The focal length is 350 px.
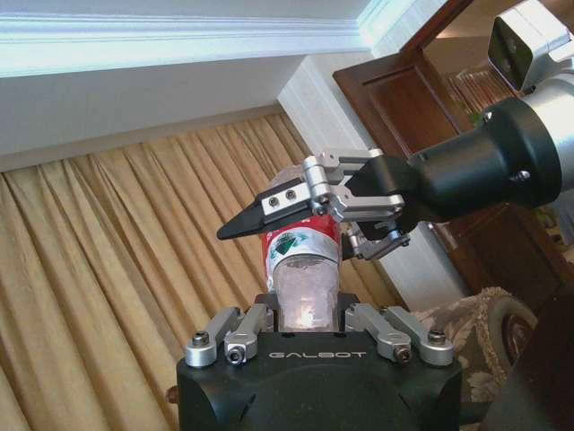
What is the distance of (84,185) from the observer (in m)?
2.06

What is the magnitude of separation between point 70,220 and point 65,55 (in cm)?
90.2

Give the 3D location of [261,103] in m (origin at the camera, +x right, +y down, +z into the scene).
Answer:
(-0.200, -0.861, 2.606)

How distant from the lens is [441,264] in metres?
2.08

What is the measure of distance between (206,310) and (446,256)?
1.46m

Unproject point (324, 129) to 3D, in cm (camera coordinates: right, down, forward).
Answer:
(24.1, -61.1, 238.4)

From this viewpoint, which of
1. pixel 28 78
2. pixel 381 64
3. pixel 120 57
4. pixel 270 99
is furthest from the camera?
pixel 270 99

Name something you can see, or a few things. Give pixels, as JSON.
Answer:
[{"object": "bottle", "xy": [305, 287]}]

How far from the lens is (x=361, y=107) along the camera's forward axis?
2.12 m

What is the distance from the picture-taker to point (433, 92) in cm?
238.7

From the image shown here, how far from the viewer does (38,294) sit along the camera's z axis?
1749mm

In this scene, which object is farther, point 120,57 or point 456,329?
point 120,57

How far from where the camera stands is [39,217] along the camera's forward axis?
1.89 meters

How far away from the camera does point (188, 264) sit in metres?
2.21

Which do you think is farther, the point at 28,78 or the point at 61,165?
the point at 61,165

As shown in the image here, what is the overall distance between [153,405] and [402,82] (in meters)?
2.40

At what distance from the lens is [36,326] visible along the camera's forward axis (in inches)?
66.88

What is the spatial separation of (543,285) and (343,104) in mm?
1656
